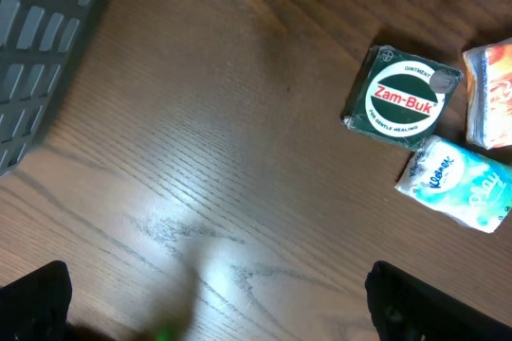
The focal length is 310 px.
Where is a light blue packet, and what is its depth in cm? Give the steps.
Pixel: (458, 183)
Opposite edges: (446, 213), (476, 153)
Size in pixels = √((476 − 446)² + (213 − 153)²) = 67 px
Physical size ≈ 5.0 cm
Depth = focal length × physical size ÷ size in pixels = 310 × 5.0 ÷ 67 = 23.1 cm
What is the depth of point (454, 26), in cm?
23.3
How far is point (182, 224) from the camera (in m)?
0.307
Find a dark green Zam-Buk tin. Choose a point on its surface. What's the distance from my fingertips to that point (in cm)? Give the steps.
Where the fingertips would meet: at (212, 280), depth ≈ 9.5 cm
Dark green Zam-Buk tin: at (401, 94), depth ≈ 22.8 cm
Ahead = object depth − fingertip depth = 22.8 − 9.5 = 13.3 cm
Right of the fingertips ≈ 14.0 cm
Down from the fingertips ≈ -9.1 cm
Straight-line distance = √(ahead² + right² + down²) = √(13.3² + 14.0² + (-9.1)²) = 21.3 cm
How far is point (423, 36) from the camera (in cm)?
23.7
